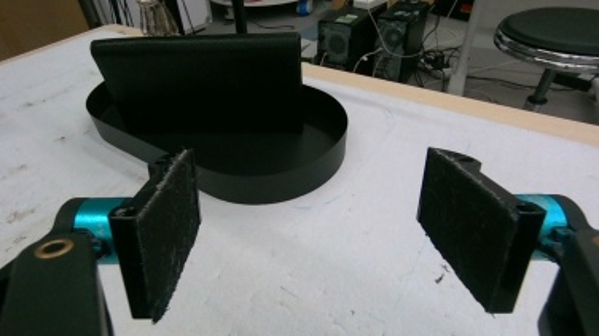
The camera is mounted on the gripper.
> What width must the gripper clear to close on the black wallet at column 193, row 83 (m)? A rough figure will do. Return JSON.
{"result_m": 0.09}
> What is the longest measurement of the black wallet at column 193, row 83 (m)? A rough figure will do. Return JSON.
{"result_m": 0.19}
